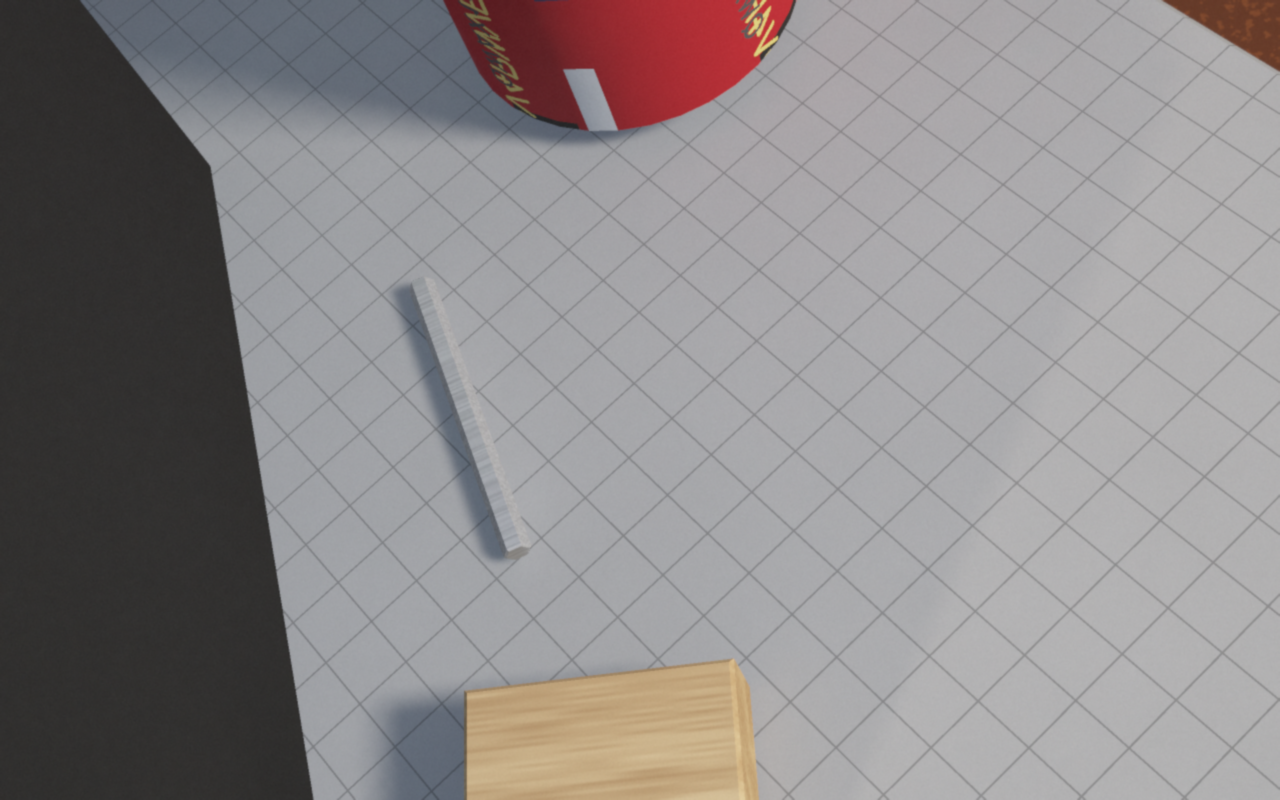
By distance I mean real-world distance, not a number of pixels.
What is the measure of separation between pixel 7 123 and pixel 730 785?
147 mm

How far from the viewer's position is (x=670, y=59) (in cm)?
30.1

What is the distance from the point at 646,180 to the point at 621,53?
29 mm

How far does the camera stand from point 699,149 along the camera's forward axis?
318mm

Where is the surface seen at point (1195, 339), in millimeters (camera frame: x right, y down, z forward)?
(94, -10, 277)

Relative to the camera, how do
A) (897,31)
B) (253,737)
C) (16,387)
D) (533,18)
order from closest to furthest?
(16,387) < (253,737) < (533,18) < (897,31)

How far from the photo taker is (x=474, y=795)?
0.827 feet

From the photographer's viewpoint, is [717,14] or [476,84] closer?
[717,14]

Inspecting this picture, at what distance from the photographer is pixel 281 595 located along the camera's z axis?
0.965 ft

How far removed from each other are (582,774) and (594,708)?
0.010 m

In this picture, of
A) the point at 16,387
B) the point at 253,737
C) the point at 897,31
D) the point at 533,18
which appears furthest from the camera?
the point at 897,31

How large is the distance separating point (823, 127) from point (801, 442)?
0.067m

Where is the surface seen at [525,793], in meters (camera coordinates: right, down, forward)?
(-0.018, 0.060, 0.250)

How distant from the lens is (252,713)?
261mm

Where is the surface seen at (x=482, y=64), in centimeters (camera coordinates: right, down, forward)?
(-3.1, -6.5, 31.9)

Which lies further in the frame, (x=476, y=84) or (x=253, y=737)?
(x=476, y=84)

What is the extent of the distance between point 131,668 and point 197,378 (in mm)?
79

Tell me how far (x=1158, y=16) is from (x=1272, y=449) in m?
0.091

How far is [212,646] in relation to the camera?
0.835 ft

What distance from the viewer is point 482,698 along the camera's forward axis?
0.849 ft

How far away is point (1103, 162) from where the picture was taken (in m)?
0.296

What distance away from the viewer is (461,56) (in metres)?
0.342
